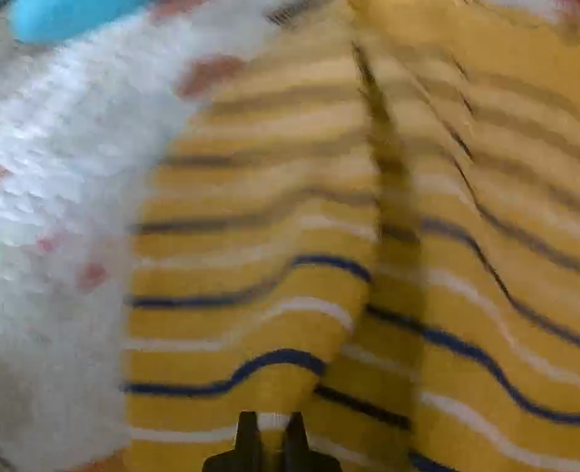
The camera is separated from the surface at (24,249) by 226 millimetres.
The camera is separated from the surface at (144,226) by 188 millimetres.
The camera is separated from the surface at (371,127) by 191 millimetres.
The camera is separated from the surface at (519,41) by 242 millimetres.
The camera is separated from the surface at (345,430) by 126 millimetres.
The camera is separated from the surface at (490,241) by 164 millimetres.
